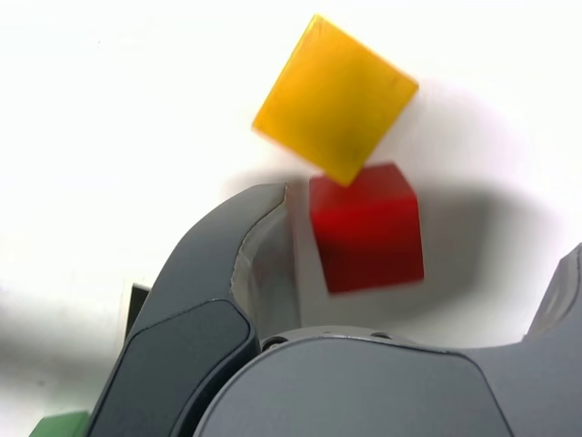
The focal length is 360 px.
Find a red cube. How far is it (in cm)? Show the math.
Location: (366, 238)
Endpoints: (316, 237), (419, 219)
Size in pixels = sqrt((419 - 316)^2 + (237 - 219)^2) = 105 px
True size ≈ 3.8 cm
Distance from the camera = focal length * true size / size in pixels = 360 * 3.8 / 105 = 13.0 cm
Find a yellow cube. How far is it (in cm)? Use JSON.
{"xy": [334, 99], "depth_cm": 11.1}
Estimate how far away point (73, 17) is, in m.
0.143
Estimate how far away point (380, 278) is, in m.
0.137
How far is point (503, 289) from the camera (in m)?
0.190
